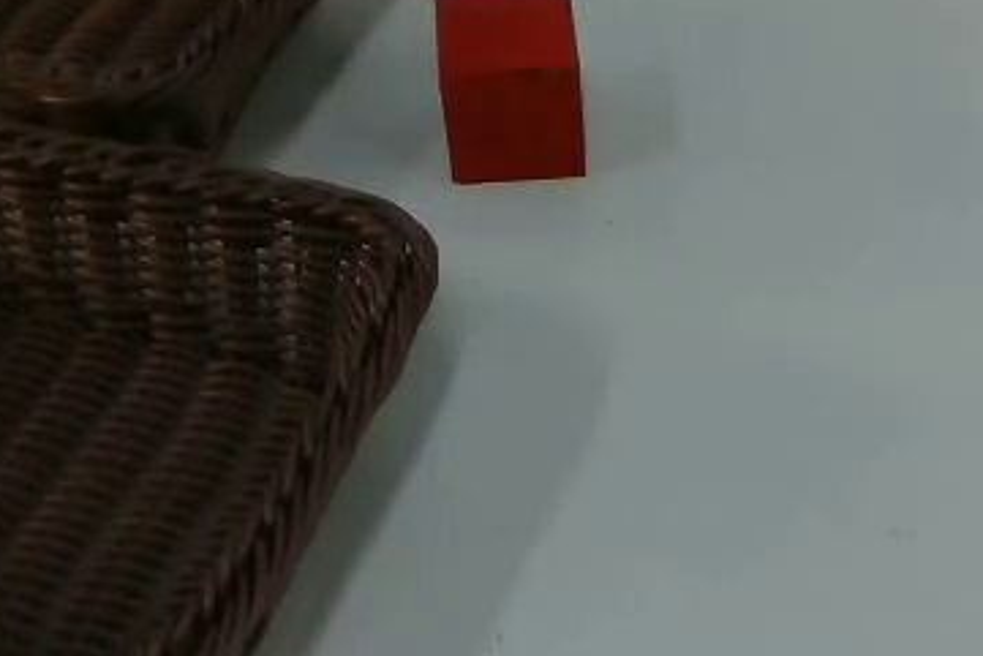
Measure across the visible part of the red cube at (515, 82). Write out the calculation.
Actual size ≈ 4.7 cm
Opposite edges: (442, 87), (581, 79)
Size in the image = √((581 − 442)² + (87 − 79)²) = 139 px
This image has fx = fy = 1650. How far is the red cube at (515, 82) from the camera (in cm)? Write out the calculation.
Depth = focal length × actual size ÷ size in the image = 1650 × 4.7 ÷ 139 = 55.8 cm
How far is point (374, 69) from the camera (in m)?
0.644
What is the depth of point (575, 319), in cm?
55.3
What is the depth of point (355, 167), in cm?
60.6
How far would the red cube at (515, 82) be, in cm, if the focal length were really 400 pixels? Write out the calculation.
Depth = focal length × actual size ÷ size in the image = 400 × 4.7 ÷ 139 = 13.5 cm
